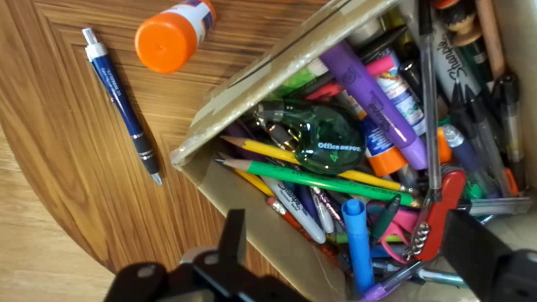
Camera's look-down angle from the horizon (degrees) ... 63
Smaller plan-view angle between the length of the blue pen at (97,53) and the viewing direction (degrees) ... 14
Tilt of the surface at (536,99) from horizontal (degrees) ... 82
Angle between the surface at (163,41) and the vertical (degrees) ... 88
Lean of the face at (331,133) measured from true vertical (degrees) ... 48
